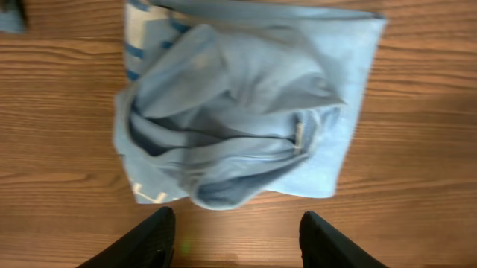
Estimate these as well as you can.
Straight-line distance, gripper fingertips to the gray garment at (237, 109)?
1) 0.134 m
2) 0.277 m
1
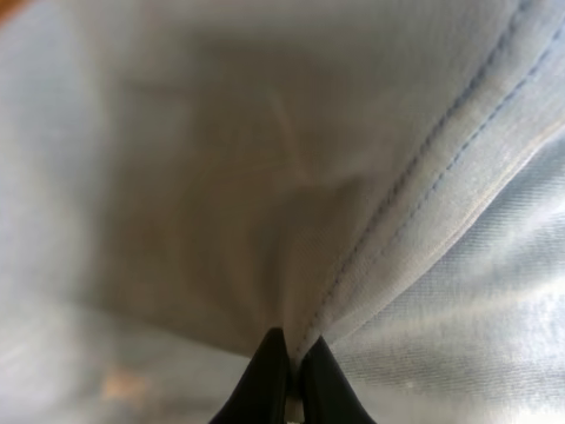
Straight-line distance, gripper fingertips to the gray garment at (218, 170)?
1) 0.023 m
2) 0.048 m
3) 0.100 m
2
